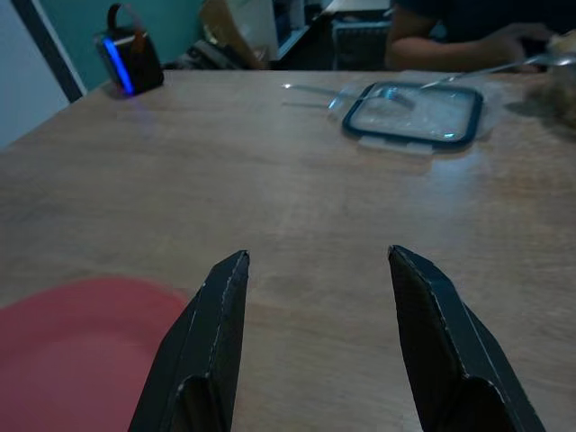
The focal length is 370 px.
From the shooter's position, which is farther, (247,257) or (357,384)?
(357,384)

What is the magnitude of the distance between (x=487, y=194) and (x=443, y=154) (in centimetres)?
6.9

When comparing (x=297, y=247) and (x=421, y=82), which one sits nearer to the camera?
(x=297, y=247)

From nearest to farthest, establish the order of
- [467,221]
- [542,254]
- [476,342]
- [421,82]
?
1. [476,342]
2. [542,254]
3. [467,221]
4. [421,82]

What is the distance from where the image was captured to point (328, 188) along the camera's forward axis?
0.35 meters

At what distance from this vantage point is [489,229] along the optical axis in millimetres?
284

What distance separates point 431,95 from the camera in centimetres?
44.1

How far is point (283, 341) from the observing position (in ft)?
0.77

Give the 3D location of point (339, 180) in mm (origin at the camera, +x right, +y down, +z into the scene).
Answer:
(50, -35, 353)

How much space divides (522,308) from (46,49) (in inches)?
60.84

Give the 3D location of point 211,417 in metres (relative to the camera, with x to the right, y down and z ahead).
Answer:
(-0.015, 0.038, 0.068)

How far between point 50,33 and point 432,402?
5.235ft

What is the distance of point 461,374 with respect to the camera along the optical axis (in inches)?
2.52

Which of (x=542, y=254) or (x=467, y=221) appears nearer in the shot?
(x=542, y=254)

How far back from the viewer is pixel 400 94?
0.45m

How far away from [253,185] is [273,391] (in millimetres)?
205

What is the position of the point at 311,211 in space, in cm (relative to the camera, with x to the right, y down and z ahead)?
(2.1, -0.4, 32.5)

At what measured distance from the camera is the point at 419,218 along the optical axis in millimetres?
302

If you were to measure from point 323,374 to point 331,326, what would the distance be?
0.108 ft

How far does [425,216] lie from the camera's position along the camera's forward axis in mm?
303

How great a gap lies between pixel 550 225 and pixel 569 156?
10.6 cm

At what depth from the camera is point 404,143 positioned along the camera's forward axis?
0.38 meters

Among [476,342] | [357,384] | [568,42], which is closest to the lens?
[476,342]
